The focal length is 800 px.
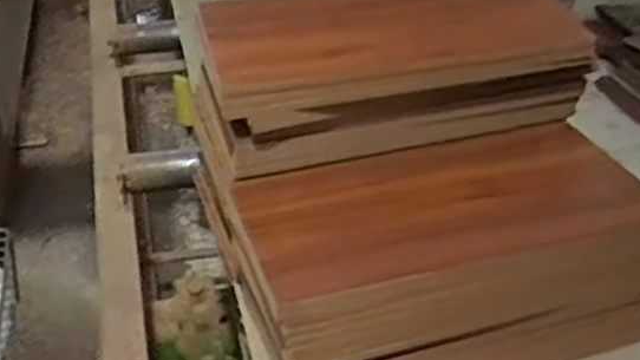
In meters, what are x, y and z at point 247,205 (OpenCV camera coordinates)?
(-0.074, 0.026, 0.815)

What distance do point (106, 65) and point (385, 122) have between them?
28.34 inches

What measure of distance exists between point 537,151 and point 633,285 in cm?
18.2

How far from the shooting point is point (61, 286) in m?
1.905

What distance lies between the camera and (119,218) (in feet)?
3.570

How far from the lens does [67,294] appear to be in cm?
188.4

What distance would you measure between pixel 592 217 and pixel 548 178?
0.090 metres

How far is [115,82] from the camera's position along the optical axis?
1.388 metres

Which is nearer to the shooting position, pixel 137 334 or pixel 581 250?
pixel 581 250

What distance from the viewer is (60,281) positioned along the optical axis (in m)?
1.920

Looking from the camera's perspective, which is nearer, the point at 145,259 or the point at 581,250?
the point at 581,250

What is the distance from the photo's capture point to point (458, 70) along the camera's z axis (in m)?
0.899

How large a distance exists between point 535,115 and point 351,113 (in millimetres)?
230

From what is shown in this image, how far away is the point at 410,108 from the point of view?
890 mm

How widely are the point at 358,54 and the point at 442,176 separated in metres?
0.184

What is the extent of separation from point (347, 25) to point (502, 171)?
24.3 centimetres

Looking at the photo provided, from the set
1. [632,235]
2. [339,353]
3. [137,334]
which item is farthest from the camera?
[137,334]

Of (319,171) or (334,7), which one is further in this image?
(334,7)

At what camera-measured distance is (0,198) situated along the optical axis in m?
1.909

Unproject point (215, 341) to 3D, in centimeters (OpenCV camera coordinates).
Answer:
(-16.5, 25.5, 125.4)

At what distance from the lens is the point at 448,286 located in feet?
2.475

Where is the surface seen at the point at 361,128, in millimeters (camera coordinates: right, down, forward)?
(45, -57, 889)

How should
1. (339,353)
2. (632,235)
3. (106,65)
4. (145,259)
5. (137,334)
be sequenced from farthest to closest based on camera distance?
(145,259) > (106,65) > (137,334) > (632,235) > (339,353)
